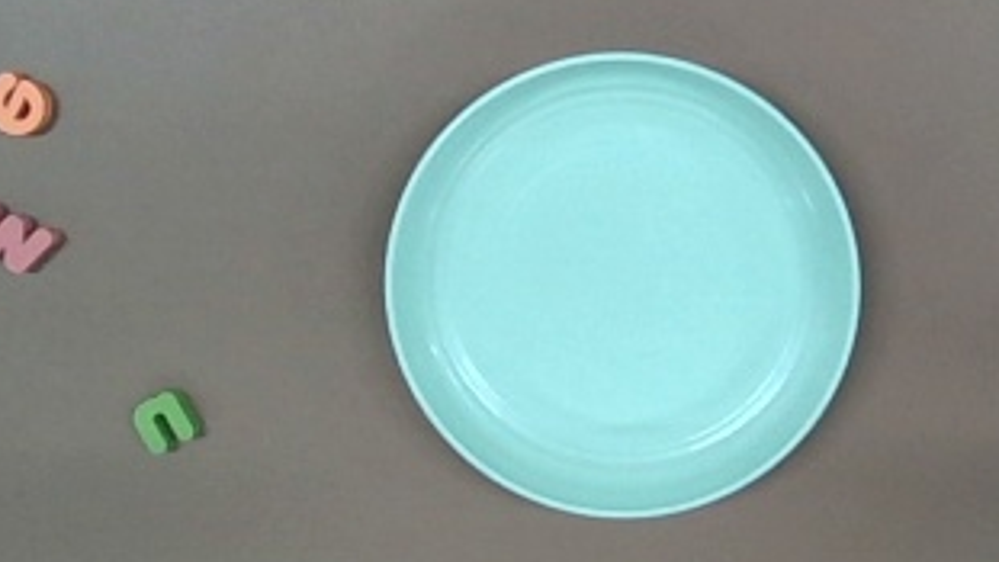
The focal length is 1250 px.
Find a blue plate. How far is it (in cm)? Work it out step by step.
Location: (621, 277)
Edges: (387, 285), (859, 285)
Size in pixels = 859 - 387 = 472 px
Actual size ≈ 19.8 cm
Depth = focal length * actual size / size in pixels = 1250 * 19.8 / 472 = 52.4 cm
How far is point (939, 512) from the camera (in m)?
0.556
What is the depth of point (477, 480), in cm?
55.8
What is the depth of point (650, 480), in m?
0.545
